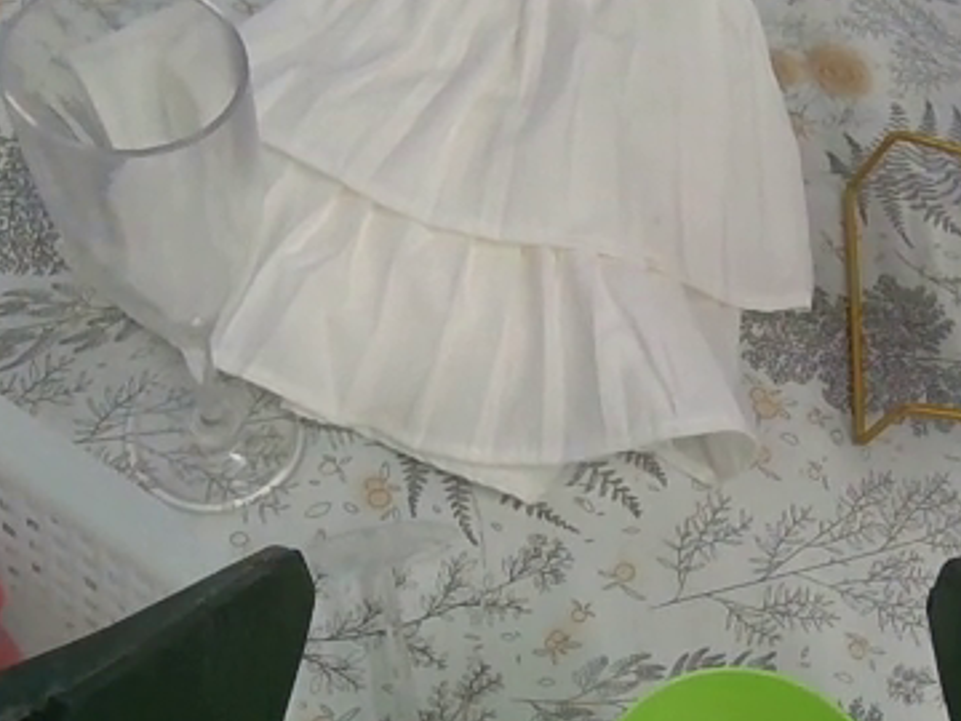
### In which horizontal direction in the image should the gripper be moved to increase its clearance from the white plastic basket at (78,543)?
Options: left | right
right

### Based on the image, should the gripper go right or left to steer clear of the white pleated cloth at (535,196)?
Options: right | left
right

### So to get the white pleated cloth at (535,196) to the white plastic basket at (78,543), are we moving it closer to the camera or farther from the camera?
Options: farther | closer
closer

